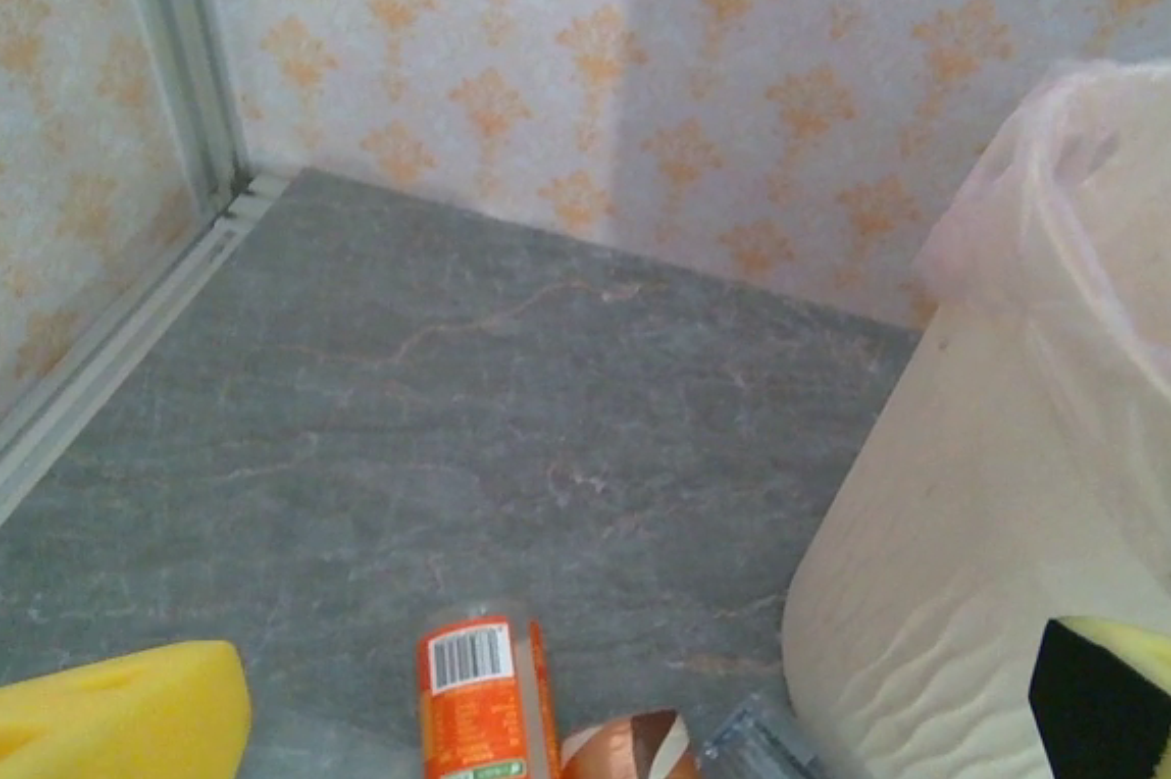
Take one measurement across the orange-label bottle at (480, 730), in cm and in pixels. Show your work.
Real size ≈ 5.8 cm
Edges: (421, 735), (555, 724)
Size in the image = √((555 − 421)² + (735 − 724)²) = 134 px
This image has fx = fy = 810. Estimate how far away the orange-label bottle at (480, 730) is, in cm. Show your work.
Distance = focal length × real size ÷ size in the image = 810 × 5.8 ÷ 134 = 35.1 cm
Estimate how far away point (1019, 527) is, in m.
0.23
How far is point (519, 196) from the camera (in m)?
0.62
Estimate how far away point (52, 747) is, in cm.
6.8
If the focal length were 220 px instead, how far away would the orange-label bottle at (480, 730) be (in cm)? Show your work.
Distance = focal length × real size ÷ size in the image = 220 × 5.8 ÷ 134 = 9.5 cm
